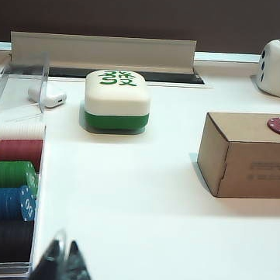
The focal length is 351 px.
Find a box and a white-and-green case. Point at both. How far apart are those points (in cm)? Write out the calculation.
Box: at (277, 160), depth ≈ 35.0 cm
White-and-green case: at (116, 99), depth ≈ 44.9 cm
Difference in the image plane ≈ 16.6 cm
Depth difference = 44.9 − 35.0 = 9.9 cm
Straight-line distance = √(difference in the image plane² + depth difference²) = √(16.6² + 9.9²) = 19.3 cm
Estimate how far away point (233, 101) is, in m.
0.587
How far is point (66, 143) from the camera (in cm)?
44.9
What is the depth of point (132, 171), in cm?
40.2
